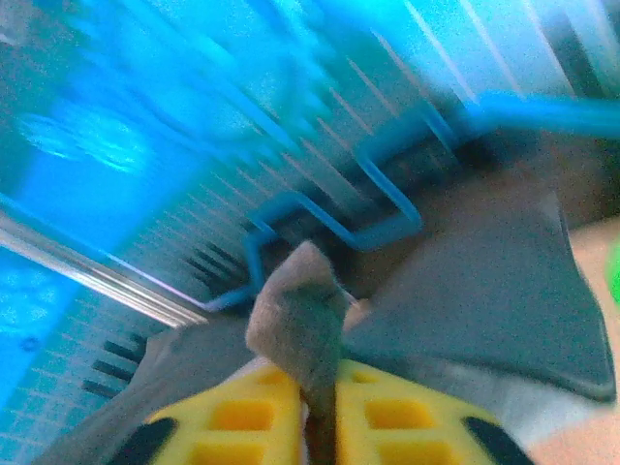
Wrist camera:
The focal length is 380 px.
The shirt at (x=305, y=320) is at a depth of eight centimetres.
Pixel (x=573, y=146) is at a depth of forty-two centimetres.
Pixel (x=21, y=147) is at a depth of fifty-eight centimetres.
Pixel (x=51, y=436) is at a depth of seventy-one centimetres.
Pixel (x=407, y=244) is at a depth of sixty centimetres.
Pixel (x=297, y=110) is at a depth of forty-five centimetres.
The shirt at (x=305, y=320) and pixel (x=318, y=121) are forty-one centimetres apart.
